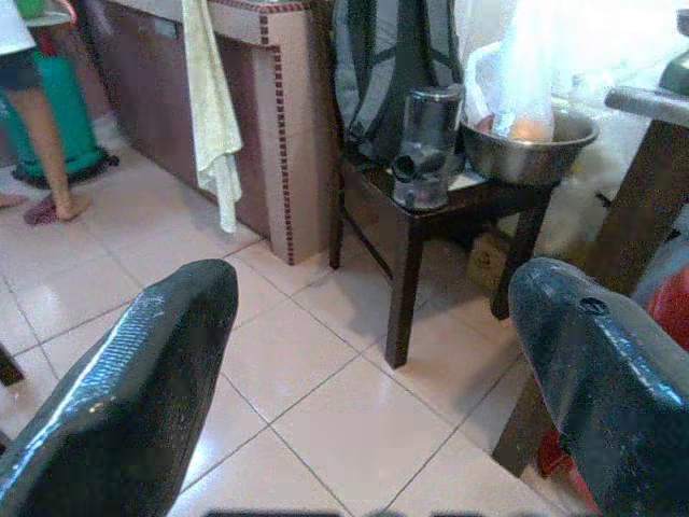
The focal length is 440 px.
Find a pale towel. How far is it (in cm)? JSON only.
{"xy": [211, 108], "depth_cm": 108.1}
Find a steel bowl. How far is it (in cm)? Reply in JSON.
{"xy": [529, 147], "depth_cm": 82.1}
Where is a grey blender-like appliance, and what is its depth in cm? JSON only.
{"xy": [425, 162], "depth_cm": 73.7}
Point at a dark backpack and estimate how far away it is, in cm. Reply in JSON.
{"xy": [392, 66], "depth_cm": 87.0}
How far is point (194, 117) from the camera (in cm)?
108.3
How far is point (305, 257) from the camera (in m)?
1.267
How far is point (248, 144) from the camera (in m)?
1.152
